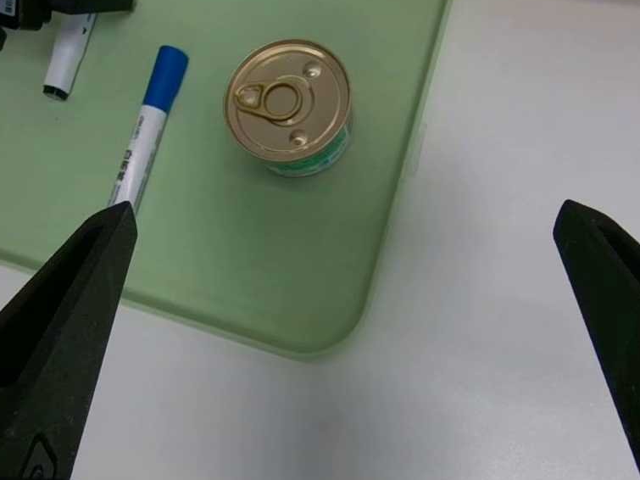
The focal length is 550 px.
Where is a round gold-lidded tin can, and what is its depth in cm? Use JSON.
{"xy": [289, 92], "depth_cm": 28.2}
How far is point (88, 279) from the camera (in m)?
0.094
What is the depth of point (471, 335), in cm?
27.8
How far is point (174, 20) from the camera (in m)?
0.344
